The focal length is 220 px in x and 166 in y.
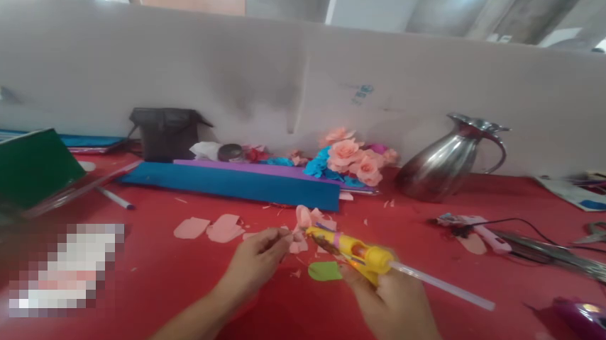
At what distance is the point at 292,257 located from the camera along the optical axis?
0.358m

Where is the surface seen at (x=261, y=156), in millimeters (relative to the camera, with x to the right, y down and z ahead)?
(-119, -48, 624)

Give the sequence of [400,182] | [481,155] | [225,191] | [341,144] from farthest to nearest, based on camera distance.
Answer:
[481,155] → [400,182] → [341,144] → [225,191]

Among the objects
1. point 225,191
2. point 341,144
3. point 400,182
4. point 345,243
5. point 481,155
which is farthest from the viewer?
point 481,155

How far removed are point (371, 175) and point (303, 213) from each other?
0.246m

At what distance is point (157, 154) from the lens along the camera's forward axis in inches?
21.83

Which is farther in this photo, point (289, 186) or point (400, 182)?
point (400, 182)

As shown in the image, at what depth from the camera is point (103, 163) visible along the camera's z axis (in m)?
0.532

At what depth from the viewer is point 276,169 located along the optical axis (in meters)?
0.571

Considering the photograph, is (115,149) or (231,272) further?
(115,149)

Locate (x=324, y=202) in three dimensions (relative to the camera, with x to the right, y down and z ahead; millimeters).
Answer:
(46, 96, 487)

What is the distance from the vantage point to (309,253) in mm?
371

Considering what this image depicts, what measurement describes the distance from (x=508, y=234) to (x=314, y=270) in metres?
0.455

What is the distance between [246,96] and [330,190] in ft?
1.169

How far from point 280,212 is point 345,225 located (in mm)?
138

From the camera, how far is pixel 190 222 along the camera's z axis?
15.63 inches

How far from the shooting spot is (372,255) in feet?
0.673

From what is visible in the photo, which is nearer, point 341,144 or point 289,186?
point 289,186

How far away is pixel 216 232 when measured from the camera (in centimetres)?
38.3

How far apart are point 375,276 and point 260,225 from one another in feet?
0.821

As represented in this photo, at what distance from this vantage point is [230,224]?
408mm

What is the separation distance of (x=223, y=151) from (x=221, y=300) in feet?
1.606

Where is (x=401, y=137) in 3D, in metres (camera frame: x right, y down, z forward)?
(0.268, -0.114, 0.644)
